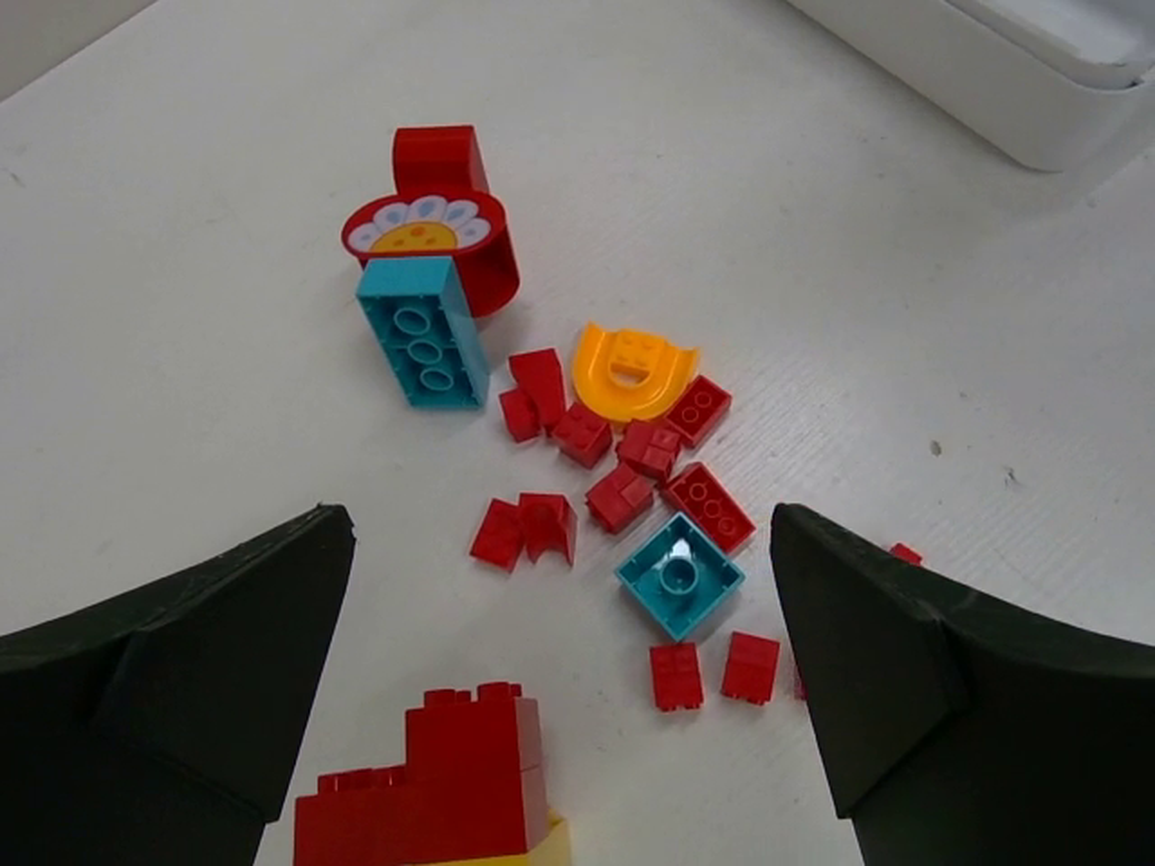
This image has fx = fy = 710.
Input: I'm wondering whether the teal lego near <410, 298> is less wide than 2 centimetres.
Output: Nope.
